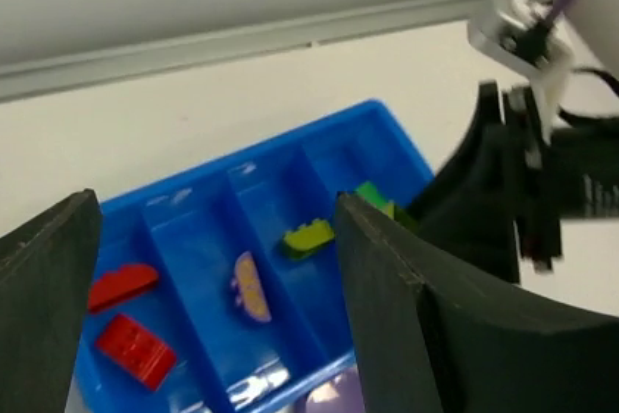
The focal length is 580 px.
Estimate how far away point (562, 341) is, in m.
0.046
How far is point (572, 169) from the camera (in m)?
0.307
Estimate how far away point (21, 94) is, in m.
0.587
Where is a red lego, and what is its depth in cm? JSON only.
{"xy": [125, 341], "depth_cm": 44.9}
